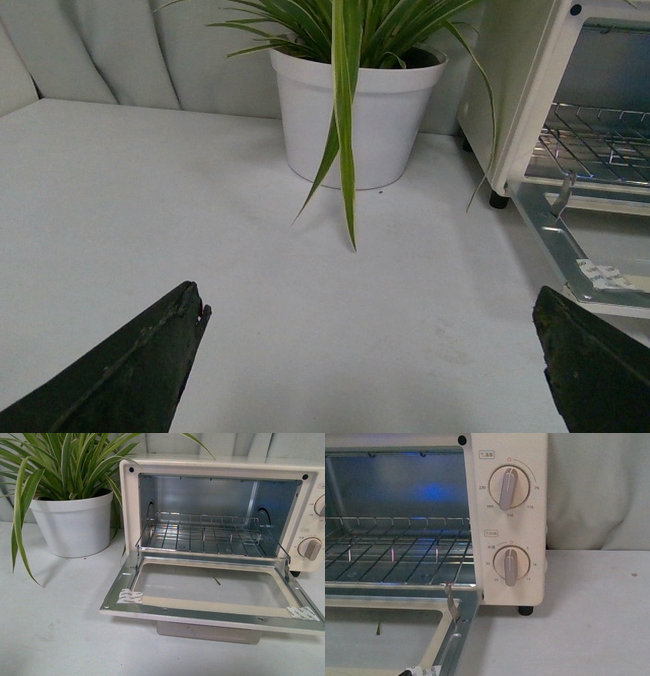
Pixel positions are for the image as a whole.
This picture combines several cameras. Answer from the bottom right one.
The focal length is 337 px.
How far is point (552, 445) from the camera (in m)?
0.461
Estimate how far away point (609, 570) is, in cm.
49.0
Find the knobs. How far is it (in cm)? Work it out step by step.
Location: (510, 565)
Opposite edges: (499, 550), (523, 576)
Size in pixels = √((523 − 499)² + (576 − 550)²) = 35 px
Actual size ≈ 3.5 cm
Depth = focal length × actual size ÷ size in pixels = 337 × 3.5 ÷ 35 = 33.7 cm
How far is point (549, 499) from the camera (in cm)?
50.5
